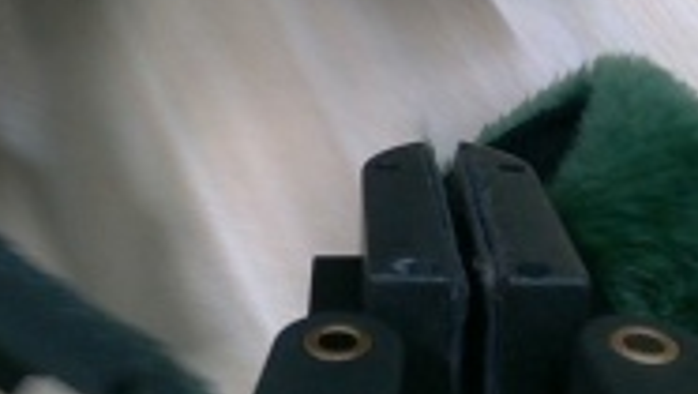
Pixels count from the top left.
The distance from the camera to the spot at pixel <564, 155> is 0.094 meters.
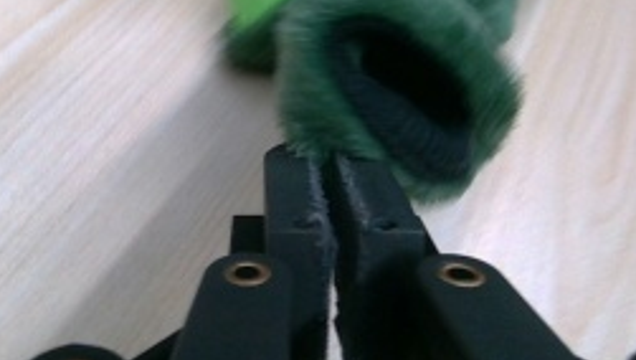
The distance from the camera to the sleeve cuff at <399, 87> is 0.100 meters.
